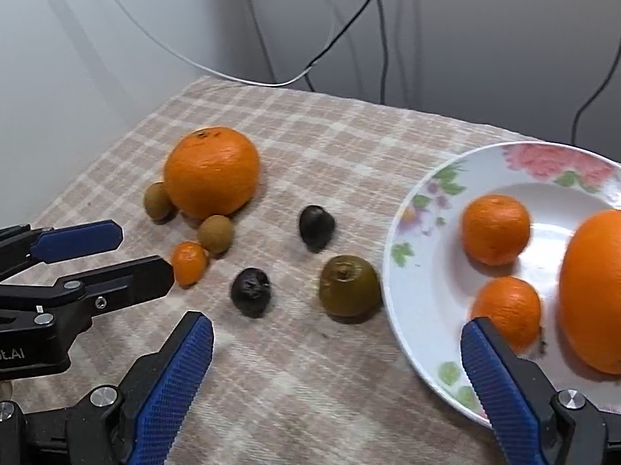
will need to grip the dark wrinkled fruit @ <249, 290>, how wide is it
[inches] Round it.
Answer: 1 inch
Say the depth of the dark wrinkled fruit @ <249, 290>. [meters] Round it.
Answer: 0.21 meters
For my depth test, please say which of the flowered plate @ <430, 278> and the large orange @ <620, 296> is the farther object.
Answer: the flowered plate
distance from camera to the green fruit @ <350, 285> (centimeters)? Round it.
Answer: 19 centimeters
